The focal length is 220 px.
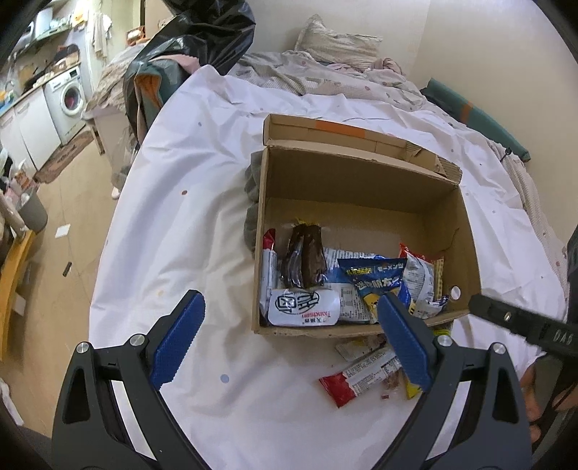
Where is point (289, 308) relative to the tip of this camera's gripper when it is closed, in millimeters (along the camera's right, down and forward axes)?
(0, 41, 80)

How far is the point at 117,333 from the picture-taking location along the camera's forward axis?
200 millimetres

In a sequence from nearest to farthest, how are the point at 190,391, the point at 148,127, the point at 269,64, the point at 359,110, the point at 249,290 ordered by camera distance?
the point at 190,391, the point at 249,290, the point at 148,127, the point at 359,110, the point at 269,64

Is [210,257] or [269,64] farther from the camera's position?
[269,64]

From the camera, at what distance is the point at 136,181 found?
11.76 inches

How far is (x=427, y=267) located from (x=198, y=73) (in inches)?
24.27

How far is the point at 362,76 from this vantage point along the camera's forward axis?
0.925 m

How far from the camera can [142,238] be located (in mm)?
277

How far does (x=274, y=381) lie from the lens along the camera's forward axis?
20.2cm

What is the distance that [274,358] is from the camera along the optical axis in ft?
0.715

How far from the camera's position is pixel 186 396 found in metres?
0.173

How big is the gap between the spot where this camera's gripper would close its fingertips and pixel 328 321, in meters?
0.095

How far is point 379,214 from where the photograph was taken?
330 millimetres

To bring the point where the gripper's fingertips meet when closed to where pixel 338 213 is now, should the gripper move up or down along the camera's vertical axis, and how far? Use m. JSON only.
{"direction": "up", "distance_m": 0.061}

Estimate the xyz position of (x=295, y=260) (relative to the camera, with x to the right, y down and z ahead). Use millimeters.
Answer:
(6, 32, 249)

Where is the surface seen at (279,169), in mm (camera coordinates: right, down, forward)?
(-13, -73, 254)

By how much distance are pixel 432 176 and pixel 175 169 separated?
1.310 ft

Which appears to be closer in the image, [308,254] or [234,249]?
[308,254]

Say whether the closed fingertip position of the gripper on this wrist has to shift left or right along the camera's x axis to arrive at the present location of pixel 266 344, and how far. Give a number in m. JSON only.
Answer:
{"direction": "left", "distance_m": 0.026}

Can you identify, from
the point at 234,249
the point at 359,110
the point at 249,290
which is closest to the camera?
the point at 249,290

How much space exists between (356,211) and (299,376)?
241 millimetres

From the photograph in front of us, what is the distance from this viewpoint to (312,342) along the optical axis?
0.769ft

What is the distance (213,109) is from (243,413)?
0.554 meters

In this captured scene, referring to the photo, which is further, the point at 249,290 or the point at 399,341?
the point at 249,290

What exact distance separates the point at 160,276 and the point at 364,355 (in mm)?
277

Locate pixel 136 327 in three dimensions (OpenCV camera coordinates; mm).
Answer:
(-189, 117, 208)

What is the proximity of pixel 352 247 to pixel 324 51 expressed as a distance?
56.92 inches
